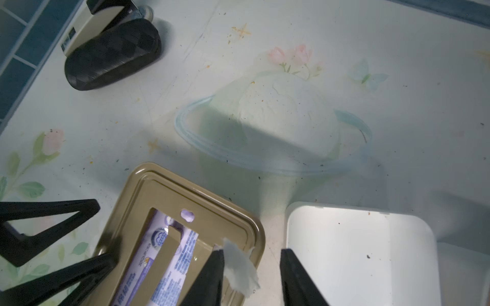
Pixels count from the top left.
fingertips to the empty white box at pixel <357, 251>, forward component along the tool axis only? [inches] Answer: 3.0 inches
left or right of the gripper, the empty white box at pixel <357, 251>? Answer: Right
